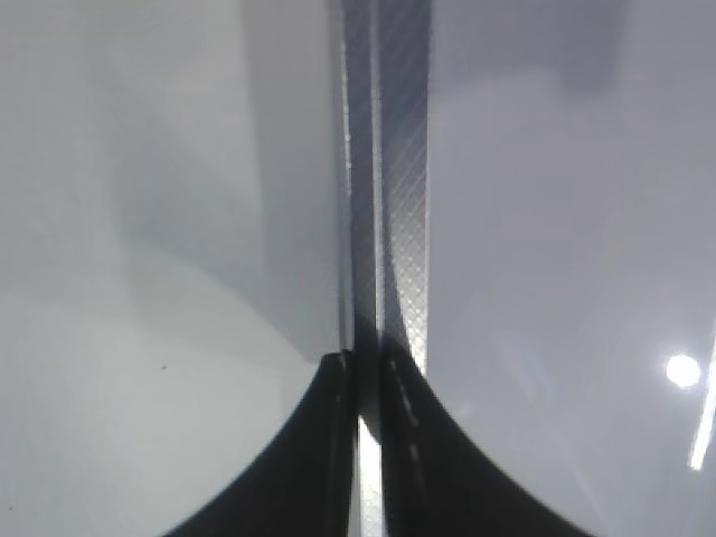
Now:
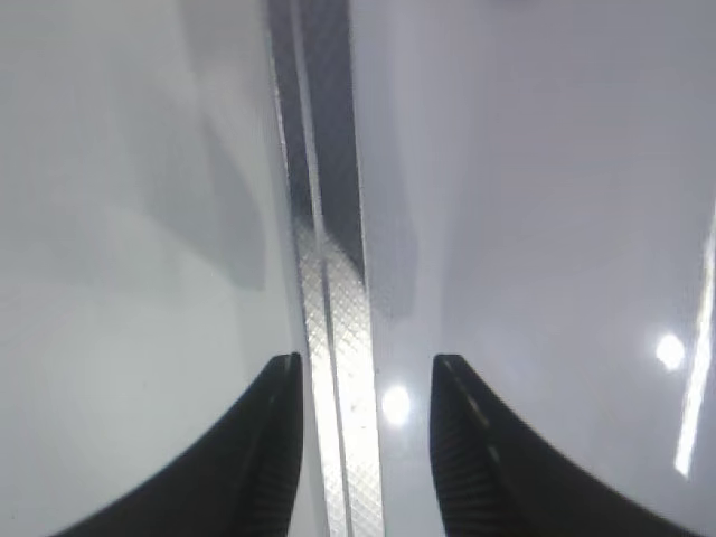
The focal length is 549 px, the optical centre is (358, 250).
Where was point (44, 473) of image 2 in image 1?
[33, 470]
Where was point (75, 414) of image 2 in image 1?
[70, 403]
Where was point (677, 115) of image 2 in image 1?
out of view
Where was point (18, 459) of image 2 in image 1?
[4, 453]
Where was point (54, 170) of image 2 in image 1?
[52, 110]
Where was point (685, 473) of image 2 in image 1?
out of view
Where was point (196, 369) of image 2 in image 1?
[211, 356]
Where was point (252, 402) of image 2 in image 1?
on the gripper
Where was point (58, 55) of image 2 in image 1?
out of view
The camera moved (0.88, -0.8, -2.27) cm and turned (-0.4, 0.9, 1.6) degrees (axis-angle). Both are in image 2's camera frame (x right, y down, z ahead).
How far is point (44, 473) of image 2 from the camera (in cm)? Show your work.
Same point in image 1: (33, 470)
Lens distortion: small
Corrected for the turn = (33, 470) rotated by (0.4, -0.9, -1.6) degrees = (28, 477)
Shift in x = 28 − 44 = -16 px
Pixels from centre = 28 − 358 = -330 px
Depth = (focal length × move right − pixels from centre × move ahead) ÷ shift = (549 × 0.88 − (-330) × (-2.27)) ÷ (-16) = (483.12 − 749.1) ÷ (-16) = -265.98 ÷ (-16) = 16.6 cm
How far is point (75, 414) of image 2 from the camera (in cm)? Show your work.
Same point in image 1: (70, 403)
Lens distortion: small
Corrected for the turn = (70, 403) rotated by (0.4, -0.9, -1.6) degrees = (64, 408)
Shift in x = 64 − 75 = -11 px
Pixels from centre = 64 − 358 = -294 px
Depth = (focal length × move right − pixels from centre × move ahead) ÷ shift = (549 × 0.88 − (-294) × (-2.27)) ÷ (-11) = (483.12 − 667.38) ÷ (-11) = -184.26 ÷ (-11) = 16.8 cm
